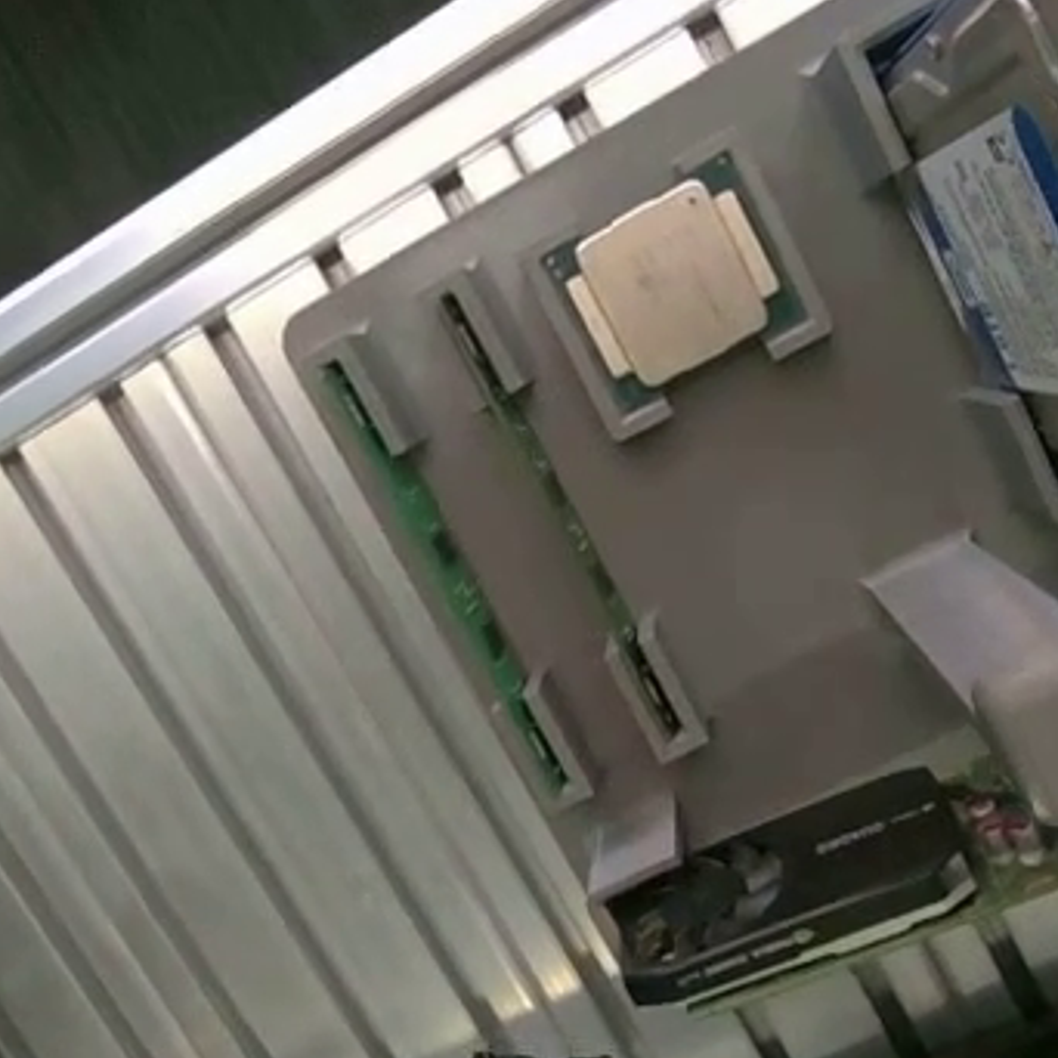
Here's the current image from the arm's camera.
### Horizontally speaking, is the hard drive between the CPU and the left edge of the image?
no

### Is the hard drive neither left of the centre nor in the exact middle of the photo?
yes

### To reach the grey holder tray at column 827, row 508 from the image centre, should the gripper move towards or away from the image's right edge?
towards

